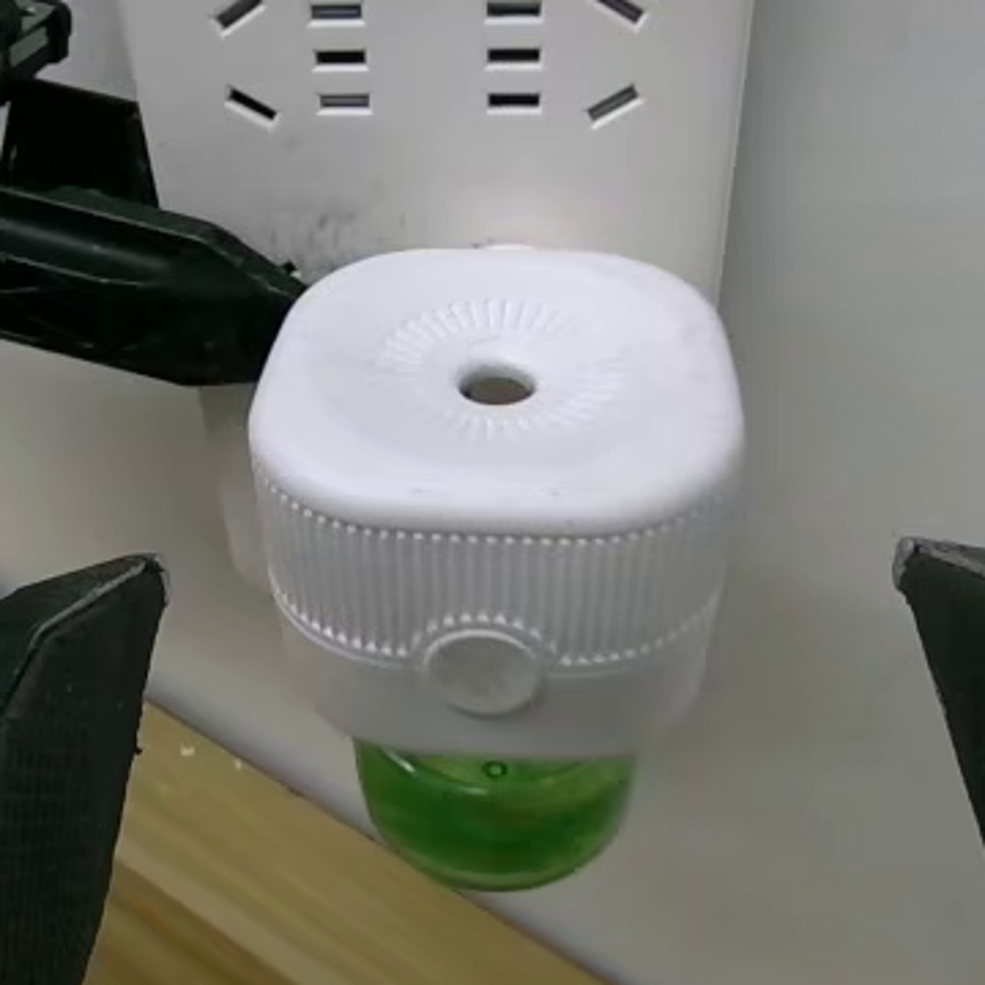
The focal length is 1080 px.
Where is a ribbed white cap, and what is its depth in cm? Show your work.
Location: (493, 433)
Endpoints: (261, 503), (729, 503)
Span in pixels = 729 - 261 = 468 px
True span ≈ 4.7 cm
Distance from the camera = focal length · true span / span in pixels = 1080 · 4.7 / 468 = 10.8 cm
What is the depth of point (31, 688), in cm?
7.3
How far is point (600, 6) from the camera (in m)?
0.145
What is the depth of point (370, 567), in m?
0.106
